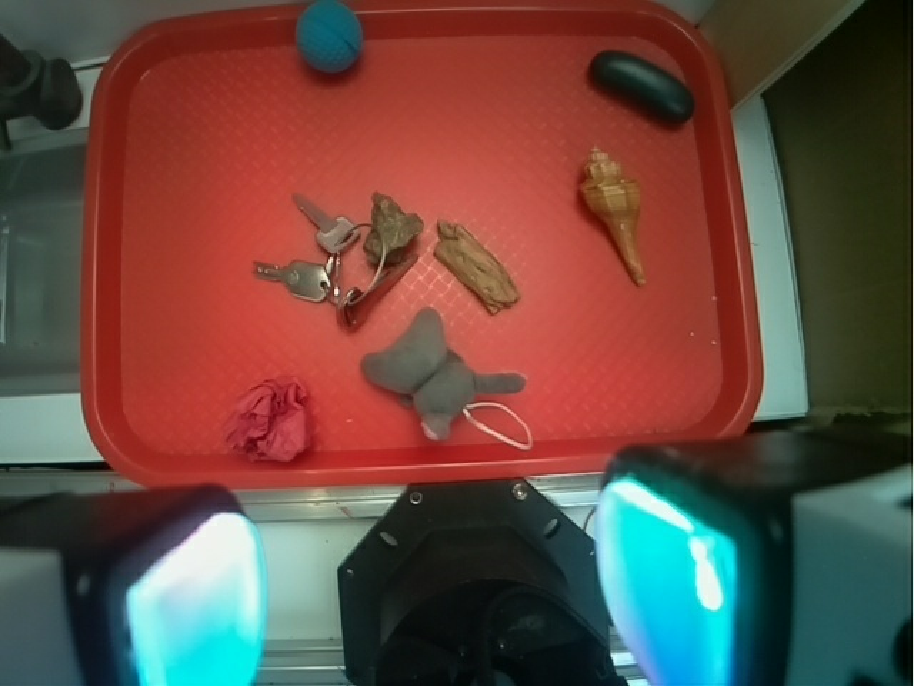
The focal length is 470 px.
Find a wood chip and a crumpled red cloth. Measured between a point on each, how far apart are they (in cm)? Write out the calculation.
Wood chip: at (474, 267), depth: about 27.6 cm
Crumpled red cloth: at (270, 418), depth: about 25.8 cm
Gap in the image plane: about 14.2 cm
Depth gap = 27.6 - 25.8 = 1.8 cm
Distance = sqrt(gap in the image plane^2 + depth gap^2) = sqrt(14.2^2 + 1.8^2) = 14.3 cm
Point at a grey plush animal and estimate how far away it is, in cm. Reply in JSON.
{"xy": [429, 372], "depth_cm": 25.7}
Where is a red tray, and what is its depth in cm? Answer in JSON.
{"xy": [184, 173], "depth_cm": 28.7}
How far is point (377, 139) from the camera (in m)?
0.292
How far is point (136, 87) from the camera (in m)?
0.290
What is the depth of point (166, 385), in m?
0.278
